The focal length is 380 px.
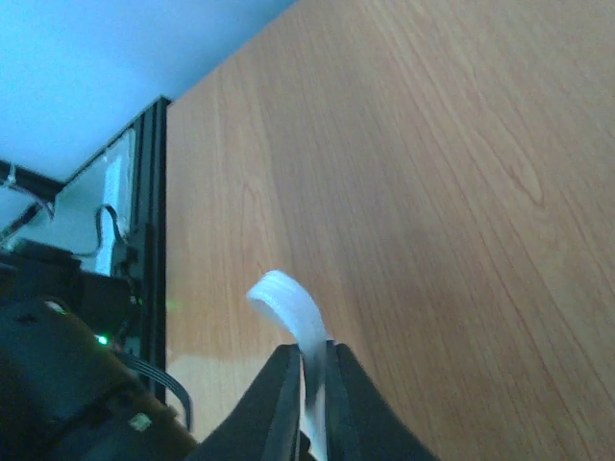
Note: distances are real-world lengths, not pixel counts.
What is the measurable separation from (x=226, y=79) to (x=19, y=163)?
427 mm

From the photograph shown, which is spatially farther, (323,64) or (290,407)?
(323,64)

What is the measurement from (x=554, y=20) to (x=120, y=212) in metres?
0.493

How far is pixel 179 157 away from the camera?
45.0 cm

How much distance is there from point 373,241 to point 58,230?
1.896 feet

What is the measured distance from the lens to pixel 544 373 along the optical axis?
0.183 meters

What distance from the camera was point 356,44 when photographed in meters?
0.332

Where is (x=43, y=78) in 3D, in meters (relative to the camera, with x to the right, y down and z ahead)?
(-0.351, -0.201, 0.494)

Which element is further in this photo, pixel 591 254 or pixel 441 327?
pixel 441 327

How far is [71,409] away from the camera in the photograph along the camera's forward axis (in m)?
0.119

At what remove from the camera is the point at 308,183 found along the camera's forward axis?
314mm

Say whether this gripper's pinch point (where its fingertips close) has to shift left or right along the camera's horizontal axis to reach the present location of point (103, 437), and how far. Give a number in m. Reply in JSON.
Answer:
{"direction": "left", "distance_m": 0.066}

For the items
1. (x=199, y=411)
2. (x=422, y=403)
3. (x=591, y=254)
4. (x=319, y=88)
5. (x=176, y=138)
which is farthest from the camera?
(x=176, y=138)

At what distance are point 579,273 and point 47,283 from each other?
0.375 meters

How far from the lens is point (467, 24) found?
0.891ft

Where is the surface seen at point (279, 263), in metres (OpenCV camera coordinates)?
(-0.023, 0.027, 0.304)

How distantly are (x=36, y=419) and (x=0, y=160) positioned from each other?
66.3cm

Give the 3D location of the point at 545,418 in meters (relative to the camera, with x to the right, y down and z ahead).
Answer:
(0.113, 0.090, 0.177)

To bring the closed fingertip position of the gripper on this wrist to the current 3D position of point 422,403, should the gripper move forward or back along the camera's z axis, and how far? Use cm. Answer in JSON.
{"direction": "forward", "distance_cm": 11.5}

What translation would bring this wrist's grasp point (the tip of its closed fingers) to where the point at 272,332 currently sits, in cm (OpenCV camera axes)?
(-2.8, 4.5, 19.2)

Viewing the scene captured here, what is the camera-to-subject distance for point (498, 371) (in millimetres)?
194

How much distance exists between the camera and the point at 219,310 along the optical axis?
328 millimetres

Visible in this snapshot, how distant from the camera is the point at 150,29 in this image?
460 millimetres

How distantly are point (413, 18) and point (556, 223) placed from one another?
0.203 m

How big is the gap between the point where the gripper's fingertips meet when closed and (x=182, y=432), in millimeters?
76

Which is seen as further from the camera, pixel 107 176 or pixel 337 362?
pixel 107 176

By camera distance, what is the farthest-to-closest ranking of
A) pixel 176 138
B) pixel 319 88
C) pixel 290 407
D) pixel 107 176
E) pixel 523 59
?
pixel 107 176, pixel 176 138, pixel 319 88, pixel 523 59, pixel 290 407
